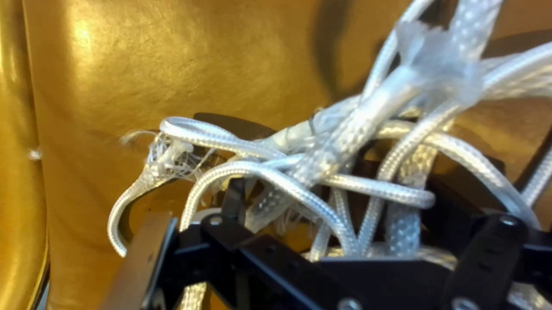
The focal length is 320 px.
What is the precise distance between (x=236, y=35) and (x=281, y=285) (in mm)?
127

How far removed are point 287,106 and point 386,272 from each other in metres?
0.099

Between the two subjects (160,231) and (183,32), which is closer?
(160,231)

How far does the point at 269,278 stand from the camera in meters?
0.083

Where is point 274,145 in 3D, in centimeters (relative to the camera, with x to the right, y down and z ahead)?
(-0.1, -0.5, 16.4)

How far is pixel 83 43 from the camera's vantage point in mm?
182

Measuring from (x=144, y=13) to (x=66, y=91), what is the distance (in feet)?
0.234

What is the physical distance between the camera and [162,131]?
0.538 ft

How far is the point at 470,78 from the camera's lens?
0.123 meters

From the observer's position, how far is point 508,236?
0.100m

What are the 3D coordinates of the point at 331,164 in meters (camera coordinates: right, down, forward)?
(0.024, 0.004, 0.139)

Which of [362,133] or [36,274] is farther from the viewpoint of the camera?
[36,274]

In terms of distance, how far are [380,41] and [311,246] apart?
114 mm

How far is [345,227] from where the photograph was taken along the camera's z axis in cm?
14.5

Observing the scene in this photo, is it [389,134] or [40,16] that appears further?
[40,16]

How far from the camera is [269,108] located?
166 mm

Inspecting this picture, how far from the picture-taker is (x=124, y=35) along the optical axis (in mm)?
175

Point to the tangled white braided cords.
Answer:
(349,135)
